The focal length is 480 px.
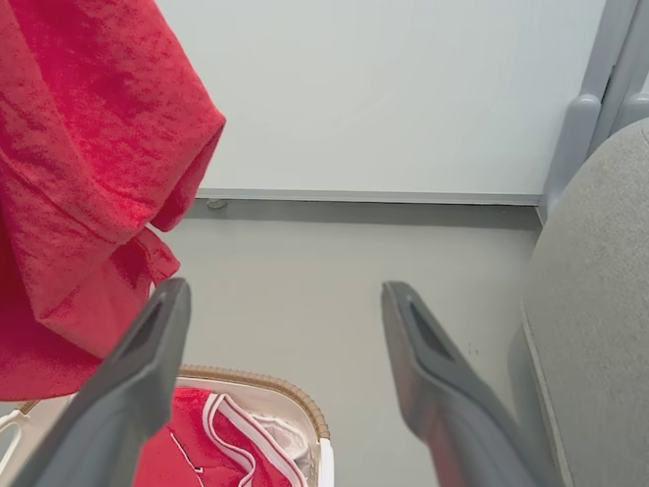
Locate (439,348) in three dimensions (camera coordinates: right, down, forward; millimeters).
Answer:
(20, 19, 89)

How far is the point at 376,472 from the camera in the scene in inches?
20.62

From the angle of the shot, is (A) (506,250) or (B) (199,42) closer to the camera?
(B) (199,42)

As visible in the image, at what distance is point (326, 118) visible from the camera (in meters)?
0.73

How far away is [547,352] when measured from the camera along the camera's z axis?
0.46m

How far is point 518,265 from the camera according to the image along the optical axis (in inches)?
30.28

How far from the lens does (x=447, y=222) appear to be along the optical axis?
0.86 m

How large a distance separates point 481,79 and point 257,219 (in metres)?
0.43

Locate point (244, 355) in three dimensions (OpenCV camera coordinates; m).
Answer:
(-0.110, 0.153, 0.648)

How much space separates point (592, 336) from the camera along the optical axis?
379 millimetres

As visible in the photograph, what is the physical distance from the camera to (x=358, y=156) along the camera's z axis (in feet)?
2.50

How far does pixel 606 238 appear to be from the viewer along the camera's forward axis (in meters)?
0.39

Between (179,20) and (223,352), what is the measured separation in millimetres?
463

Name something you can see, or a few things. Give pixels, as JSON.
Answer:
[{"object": "hanging garment", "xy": [15, 148]}]

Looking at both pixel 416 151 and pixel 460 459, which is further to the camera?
pixel 416 151

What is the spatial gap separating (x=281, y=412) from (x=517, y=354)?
1.129ft

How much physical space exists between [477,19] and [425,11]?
0.213 ft

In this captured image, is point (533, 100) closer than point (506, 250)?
Yes
